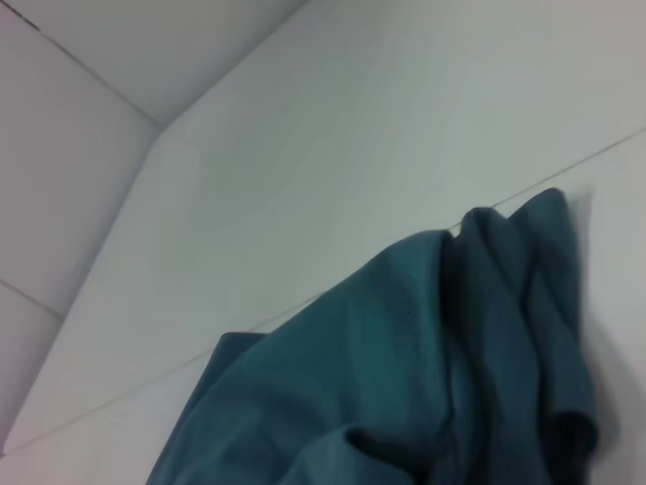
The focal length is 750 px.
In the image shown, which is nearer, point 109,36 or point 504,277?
point 504,277

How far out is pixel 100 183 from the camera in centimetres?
117.2

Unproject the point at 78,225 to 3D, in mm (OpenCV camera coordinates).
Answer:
(-363, -25, 1127)

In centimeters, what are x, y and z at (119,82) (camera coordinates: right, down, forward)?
(-32.1, -25.2, 120.2)

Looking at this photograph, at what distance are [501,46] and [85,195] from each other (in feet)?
2.56

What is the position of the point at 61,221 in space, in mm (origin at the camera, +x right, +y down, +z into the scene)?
(-382, -30, 1110)

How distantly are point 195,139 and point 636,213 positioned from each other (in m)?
0.80

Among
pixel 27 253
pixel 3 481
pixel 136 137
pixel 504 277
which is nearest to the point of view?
pixel 504 277

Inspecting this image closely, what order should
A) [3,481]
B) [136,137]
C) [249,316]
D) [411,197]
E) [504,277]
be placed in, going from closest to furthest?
[504,277], [411,197], [249,316], [3,481], [136,137]

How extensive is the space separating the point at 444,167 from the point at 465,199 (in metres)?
0.05

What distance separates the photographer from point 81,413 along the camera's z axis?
0.76 metres

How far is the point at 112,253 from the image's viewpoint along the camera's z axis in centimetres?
105.1

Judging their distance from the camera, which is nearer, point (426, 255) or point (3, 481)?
point (426, 255)

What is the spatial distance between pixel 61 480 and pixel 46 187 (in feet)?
1.76

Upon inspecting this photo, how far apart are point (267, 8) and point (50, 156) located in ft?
1.28

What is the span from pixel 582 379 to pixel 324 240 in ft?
0.98

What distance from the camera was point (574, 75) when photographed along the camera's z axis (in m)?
0.45

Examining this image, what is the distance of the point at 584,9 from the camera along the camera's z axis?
1.596ft

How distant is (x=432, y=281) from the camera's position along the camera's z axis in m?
0.34

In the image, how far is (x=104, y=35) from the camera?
113.2cm

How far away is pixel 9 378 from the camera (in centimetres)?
98.9

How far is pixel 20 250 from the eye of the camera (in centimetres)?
105.4

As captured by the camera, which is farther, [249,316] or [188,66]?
[188,66]
